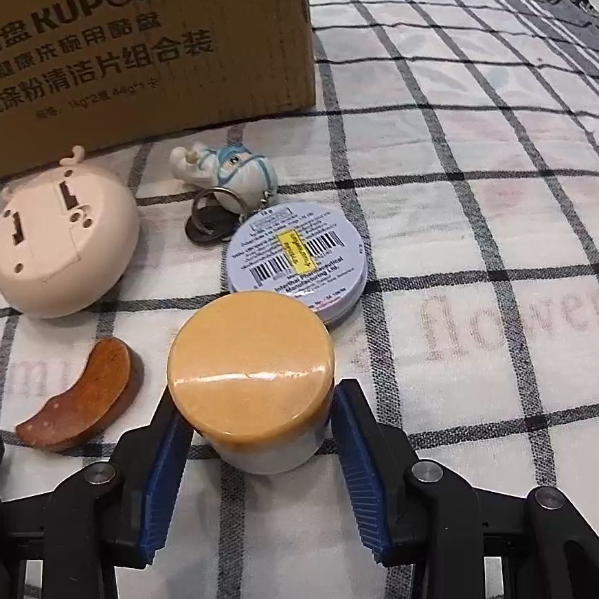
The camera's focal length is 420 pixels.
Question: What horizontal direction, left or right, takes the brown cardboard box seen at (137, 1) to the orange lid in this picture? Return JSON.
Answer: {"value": "right"}

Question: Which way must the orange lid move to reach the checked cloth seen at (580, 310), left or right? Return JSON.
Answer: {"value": "right"}

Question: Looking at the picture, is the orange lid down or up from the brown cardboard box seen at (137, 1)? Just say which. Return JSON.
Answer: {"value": "down"}

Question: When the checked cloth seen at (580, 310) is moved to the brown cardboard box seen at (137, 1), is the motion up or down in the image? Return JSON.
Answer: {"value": "up"}

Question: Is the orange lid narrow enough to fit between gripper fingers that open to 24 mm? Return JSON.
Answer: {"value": false}

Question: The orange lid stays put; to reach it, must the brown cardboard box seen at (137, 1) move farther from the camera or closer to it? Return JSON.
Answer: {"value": "closer"}

